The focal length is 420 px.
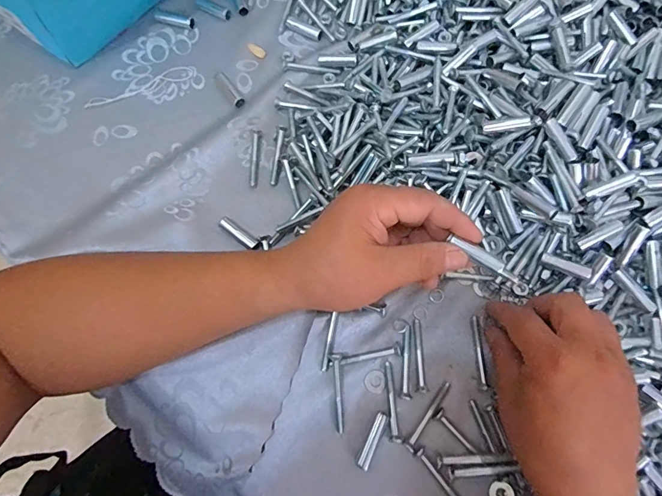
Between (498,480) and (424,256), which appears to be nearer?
(424,256)

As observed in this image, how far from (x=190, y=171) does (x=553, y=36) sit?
365mm

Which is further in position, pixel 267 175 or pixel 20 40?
pixel 20 40

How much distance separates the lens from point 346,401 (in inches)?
12.95

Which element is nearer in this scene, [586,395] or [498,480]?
[586,395]

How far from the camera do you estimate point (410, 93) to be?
37.3 cm

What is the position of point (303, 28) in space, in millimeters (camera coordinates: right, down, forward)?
(-28, -230, 426)

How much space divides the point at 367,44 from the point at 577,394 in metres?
0.35

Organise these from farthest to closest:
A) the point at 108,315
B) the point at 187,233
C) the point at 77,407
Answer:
the point at 77,407
the point at 187,233
the point at 108,315

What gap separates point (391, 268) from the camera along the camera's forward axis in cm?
26.0

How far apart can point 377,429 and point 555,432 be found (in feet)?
0.40

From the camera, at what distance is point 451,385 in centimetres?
32.5

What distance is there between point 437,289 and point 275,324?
13.5cm

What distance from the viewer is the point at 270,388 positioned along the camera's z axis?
33.4 centimetres

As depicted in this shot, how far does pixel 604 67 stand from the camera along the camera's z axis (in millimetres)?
360

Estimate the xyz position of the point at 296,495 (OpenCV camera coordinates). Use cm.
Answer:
(-2.3, 17.7, 31.6)

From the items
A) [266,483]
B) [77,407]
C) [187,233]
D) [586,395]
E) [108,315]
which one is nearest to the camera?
[586,395]

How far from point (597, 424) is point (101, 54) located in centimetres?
52.7

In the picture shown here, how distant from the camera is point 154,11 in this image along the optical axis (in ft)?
1.46

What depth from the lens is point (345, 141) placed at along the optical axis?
355 millimetres

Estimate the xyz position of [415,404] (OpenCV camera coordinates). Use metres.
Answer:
(0.066, 0.119, 0.324)

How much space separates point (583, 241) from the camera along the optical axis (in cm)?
32.4

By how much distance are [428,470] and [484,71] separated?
343 mm
